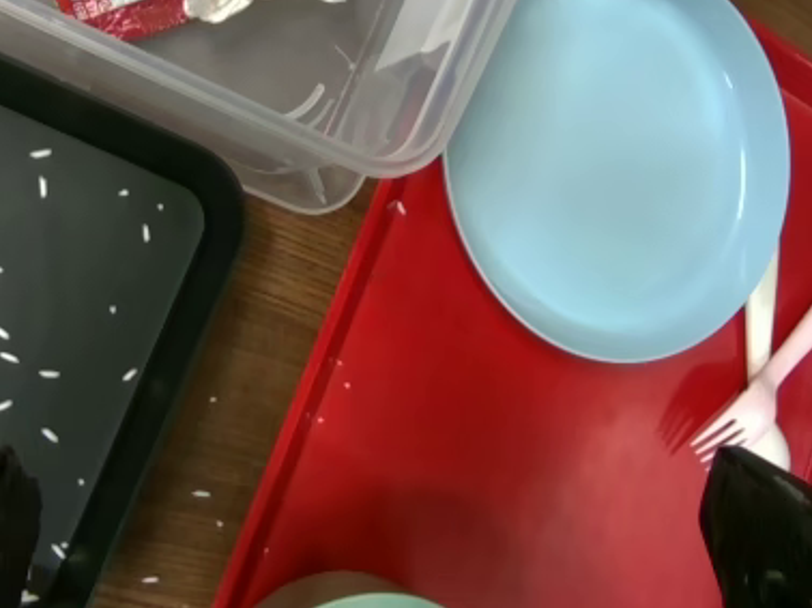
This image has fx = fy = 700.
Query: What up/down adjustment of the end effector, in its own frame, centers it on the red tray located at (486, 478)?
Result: 15.8cm down
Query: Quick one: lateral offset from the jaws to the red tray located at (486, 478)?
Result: 5.1cm to the right
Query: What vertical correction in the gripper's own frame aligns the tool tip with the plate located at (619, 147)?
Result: 3.4cm down
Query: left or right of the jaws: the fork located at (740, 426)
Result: right
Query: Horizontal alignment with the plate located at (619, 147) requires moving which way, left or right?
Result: right
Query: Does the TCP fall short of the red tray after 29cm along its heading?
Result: no
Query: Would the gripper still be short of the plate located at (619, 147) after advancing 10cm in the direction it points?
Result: yes
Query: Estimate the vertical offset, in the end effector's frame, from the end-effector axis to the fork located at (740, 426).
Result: 15.3cm down
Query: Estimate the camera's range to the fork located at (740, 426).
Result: 32.8cm
